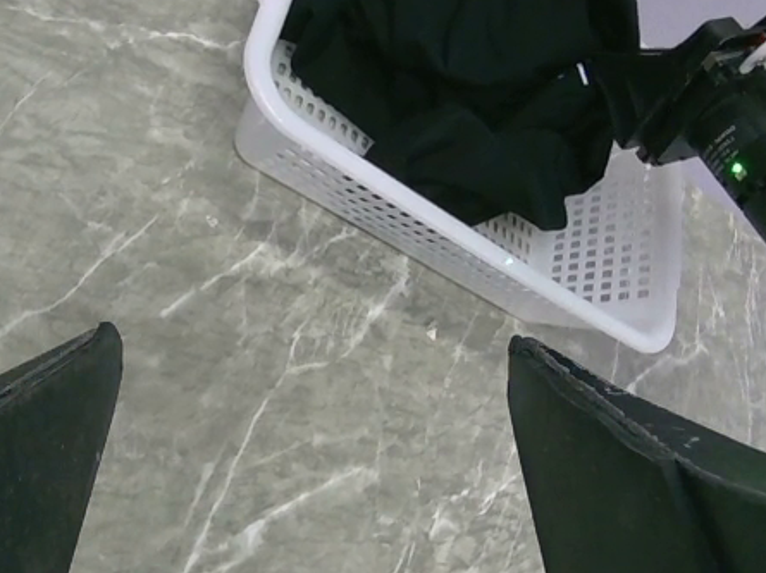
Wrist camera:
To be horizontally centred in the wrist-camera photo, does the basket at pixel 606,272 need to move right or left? left
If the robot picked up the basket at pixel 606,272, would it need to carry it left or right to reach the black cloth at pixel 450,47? left
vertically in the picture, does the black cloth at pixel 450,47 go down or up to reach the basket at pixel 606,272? down
